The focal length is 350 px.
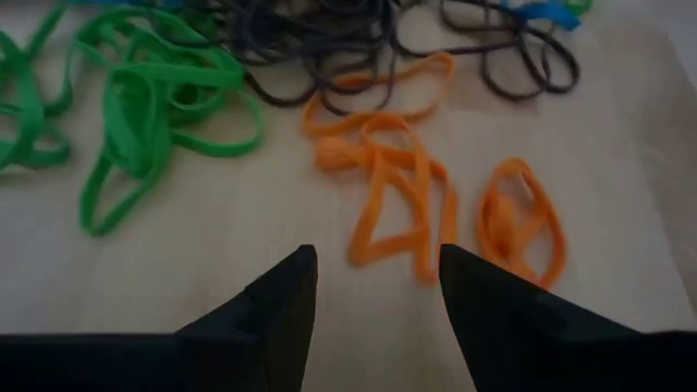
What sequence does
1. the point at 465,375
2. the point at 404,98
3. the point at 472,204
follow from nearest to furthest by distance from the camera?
the point at 465,375 < the point at 472,204 < the point at 404,98

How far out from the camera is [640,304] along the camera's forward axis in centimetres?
12.6

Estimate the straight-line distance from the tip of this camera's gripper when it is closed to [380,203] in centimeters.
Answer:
2.9

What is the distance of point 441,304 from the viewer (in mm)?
119

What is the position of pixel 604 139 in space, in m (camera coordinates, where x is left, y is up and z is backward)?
(-0.115, 0.027, -0.157)

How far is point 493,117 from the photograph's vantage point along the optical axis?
0.516 ft

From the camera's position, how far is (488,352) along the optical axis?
78mm

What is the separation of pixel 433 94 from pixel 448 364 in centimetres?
11.2

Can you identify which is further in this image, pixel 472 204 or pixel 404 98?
pixel 404 98

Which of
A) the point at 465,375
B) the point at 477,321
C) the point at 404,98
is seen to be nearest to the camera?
the point at 477,321

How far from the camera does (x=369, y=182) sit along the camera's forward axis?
0.137 meters

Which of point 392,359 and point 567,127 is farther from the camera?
point 567,127

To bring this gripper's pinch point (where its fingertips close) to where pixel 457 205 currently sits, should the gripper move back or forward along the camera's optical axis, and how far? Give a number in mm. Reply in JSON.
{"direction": "forward", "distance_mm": 27}

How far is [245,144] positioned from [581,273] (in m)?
0.136

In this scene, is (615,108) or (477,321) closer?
(477,321)

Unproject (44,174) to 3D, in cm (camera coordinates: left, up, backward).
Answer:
(11.4, 0.9, -12.9)

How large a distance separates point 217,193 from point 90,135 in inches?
2.29

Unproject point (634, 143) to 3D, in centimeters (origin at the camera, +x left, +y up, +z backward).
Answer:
(-12.9, 2.5, -15.8)

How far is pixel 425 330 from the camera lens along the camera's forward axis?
115 mm

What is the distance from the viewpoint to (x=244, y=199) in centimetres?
13.1

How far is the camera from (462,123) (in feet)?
0.505

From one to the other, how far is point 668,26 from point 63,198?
0.306 metres

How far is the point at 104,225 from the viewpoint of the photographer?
0.121 meters

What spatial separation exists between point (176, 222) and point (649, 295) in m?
0.174

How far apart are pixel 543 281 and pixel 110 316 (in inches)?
5.76

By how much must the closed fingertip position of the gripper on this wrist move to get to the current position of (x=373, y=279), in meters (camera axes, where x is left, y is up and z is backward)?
(0.002, -0.008, -0.012)

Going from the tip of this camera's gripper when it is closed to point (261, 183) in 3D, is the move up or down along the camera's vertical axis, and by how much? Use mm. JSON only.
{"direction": "up", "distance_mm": 25}
